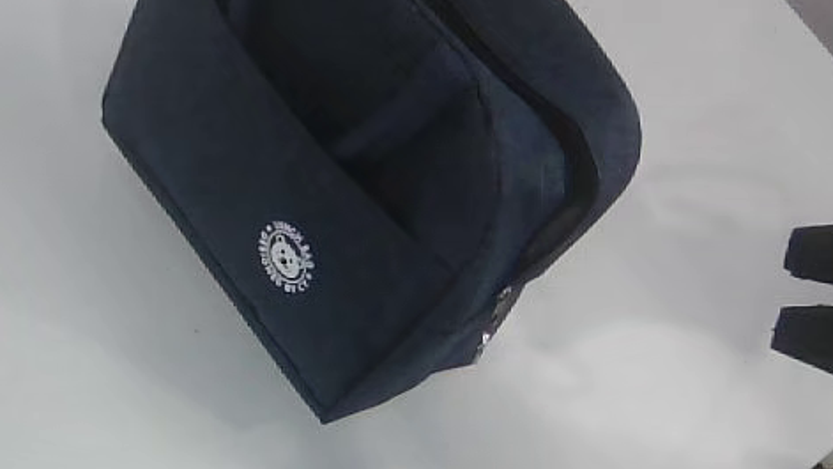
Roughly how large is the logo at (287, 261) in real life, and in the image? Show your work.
True span ≈ 3.8 cm
Opposite edges: (272, 222), (300, 293)
Apparent span = sqrt((300 - 272)^2 + (293 - 222)^2) = 76 px
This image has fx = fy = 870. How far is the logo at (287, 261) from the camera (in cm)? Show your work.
Distance from the camera = focal length * true span / apparent span = 870 * 3.8 / 76 = 43.5 cm
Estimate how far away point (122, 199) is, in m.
0.498
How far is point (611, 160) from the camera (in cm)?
42.0
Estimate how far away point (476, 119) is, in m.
0.359
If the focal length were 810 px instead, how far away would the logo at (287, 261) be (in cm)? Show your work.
Distance from the camera = focal length * true span / apparent span = 810 * 3.8 / 76 = 40.5 cm
